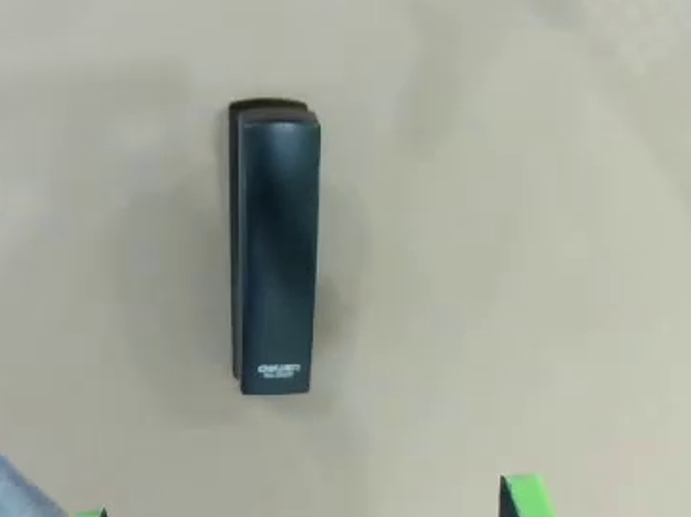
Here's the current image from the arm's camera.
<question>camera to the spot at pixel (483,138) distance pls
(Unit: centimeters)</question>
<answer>30.9</answer>
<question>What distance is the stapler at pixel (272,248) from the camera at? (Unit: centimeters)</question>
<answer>24.4</answer>
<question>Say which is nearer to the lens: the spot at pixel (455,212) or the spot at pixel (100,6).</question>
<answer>spot at pixel (100,6)</answer>
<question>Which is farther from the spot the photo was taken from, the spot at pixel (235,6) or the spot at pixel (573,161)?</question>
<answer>spot at pixel (573,161)</answer>
